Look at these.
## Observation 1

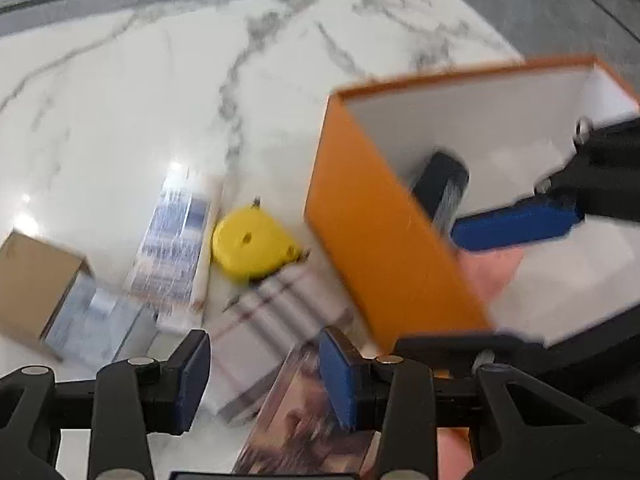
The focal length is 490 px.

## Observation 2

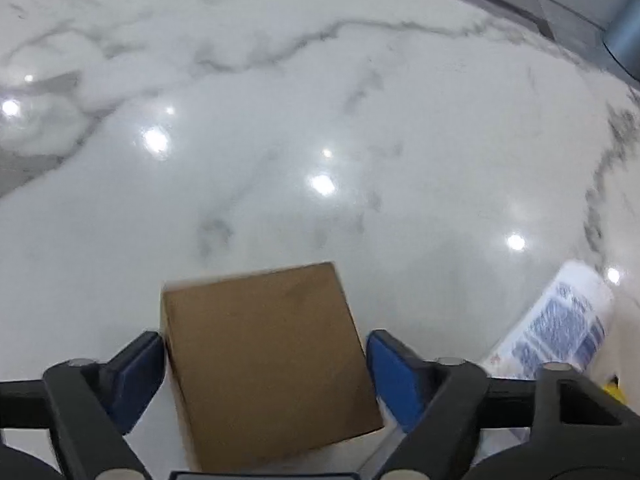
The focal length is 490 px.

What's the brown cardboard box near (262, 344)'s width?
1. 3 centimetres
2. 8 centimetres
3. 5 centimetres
3
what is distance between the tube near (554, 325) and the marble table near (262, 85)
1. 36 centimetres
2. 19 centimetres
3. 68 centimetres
2
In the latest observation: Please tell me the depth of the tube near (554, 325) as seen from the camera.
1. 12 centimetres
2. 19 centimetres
2
